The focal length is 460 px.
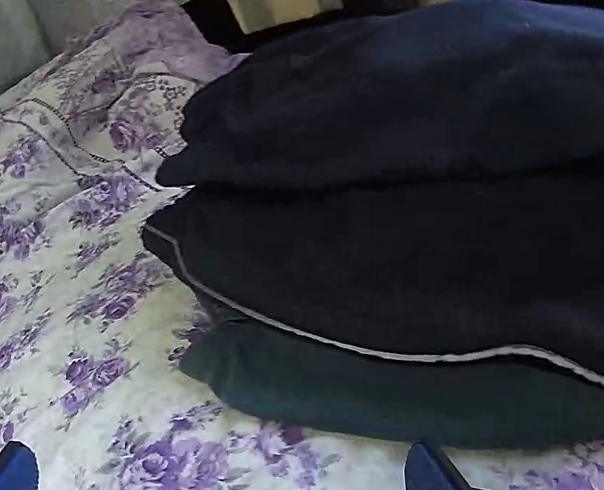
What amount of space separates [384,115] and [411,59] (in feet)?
0.095

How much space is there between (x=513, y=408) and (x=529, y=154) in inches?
3.11

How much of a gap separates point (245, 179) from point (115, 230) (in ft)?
0.686

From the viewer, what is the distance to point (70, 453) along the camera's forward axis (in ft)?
0.552

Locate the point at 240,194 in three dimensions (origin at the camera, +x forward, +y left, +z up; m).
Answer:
(0.214, 0.028, 0.024)

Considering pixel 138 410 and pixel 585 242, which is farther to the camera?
pixel 138 410

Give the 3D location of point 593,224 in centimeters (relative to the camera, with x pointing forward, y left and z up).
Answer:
(12.3, -9.2, 1.0)

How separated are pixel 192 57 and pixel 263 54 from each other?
0.756 ft

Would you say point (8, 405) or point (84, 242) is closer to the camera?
point (8, 405)

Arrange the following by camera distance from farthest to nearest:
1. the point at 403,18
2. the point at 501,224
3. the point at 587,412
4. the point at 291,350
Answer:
the point at 403,18 → the point at 291,350 → the point at 501,224 → the point at 587,412

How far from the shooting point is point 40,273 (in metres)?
0.346

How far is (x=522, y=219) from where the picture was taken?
13.5cm

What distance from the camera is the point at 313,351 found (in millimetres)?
164

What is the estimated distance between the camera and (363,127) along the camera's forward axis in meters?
0.173

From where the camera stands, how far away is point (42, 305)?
0.297 metres

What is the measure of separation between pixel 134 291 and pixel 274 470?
0.164 metres

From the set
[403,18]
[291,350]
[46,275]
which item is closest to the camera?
[291,350]

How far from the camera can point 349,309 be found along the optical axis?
15.3cm

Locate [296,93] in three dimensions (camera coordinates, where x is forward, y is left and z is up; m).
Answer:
(0.209, 0.001, 0.071)

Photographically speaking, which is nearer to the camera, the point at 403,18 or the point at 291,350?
the point at 291,350

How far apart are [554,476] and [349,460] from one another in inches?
2.58

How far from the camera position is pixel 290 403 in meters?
0.155

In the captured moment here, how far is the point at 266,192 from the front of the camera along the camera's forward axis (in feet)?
0.652
